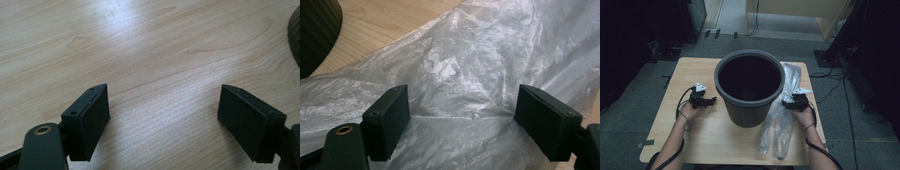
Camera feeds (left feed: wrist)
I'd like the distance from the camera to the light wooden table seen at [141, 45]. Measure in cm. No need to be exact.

Looks like 13 centimeters.

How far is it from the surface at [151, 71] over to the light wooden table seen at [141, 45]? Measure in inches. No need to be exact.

The distance is about 1 inch.

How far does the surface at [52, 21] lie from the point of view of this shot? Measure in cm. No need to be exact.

About 15 centimeters from the camera.

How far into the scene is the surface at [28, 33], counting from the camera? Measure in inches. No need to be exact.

Depth: 6 inches.

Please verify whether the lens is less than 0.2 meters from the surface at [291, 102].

yes

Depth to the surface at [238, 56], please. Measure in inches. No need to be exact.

It's 5 inches away.

